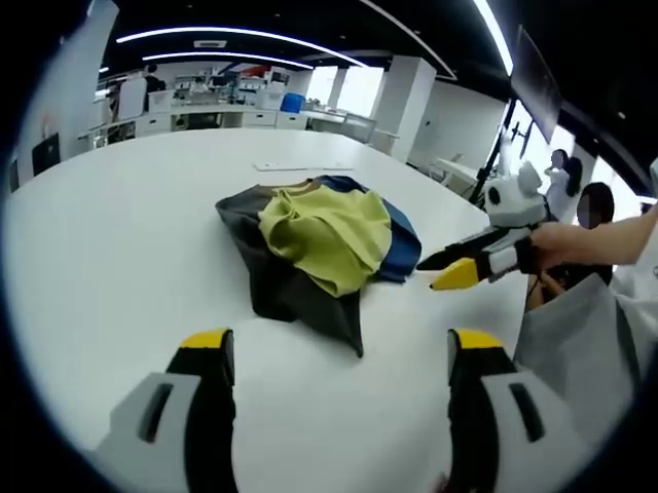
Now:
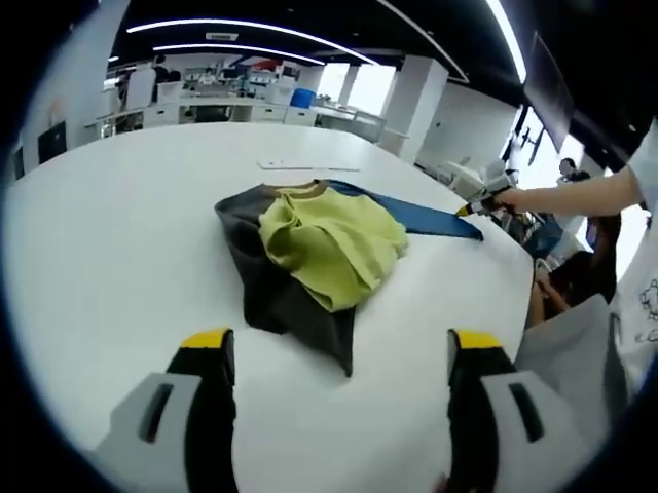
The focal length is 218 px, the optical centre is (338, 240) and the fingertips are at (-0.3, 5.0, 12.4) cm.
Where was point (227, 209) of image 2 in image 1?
[227, 207]
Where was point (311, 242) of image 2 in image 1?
[310, 232]
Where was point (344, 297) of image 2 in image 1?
[348, 282]
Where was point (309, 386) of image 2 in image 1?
[320, 372]
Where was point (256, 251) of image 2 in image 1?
[259, 244]
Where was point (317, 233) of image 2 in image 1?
[315, 223]
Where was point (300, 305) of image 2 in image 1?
[306, 293]
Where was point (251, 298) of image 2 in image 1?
[258, 288]
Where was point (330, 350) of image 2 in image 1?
[339, 334]
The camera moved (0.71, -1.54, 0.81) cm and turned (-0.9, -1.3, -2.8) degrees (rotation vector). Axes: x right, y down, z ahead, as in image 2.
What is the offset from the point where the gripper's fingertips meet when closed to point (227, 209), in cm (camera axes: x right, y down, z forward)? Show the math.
Same point in image 1: (227, 207)
Lens distortion: too large to triangulate
Depth ≈ 27.8 cm
Right of the camera ≈ -15.7 cm
Down from the camera ≈ -4.5 cm
Offset = (right, down, depth) - fingertips = (-15.7, -4.5, 27.8) - (-0.3, 5.0, 12.4) = (-15.4, -9.5, 15.4) cm
Between the fingers? no
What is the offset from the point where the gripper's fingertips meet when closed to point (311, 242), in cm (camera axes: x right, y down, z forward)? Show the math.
Same point in image 1: (310, 232)
Lens distortion: too large to triangulate
Depth ≈ 21.5 cm
Right of the camera = (x - centre x) · depth / focal length = (311 - 338) · 21.5 / 218 = -2.7 cm
Down from the camera = (y - centre y) · depth / focal length = (242 - 240) · 21.5 / 218 = 0.2 cm
Offset = (right, down, depth) - fingertips = (-2.7, 0.2, 21.5) - (-0.3, 5.0, 12.4) = (-2.4, -4.8, 9.1) cm
Between the fingers? no
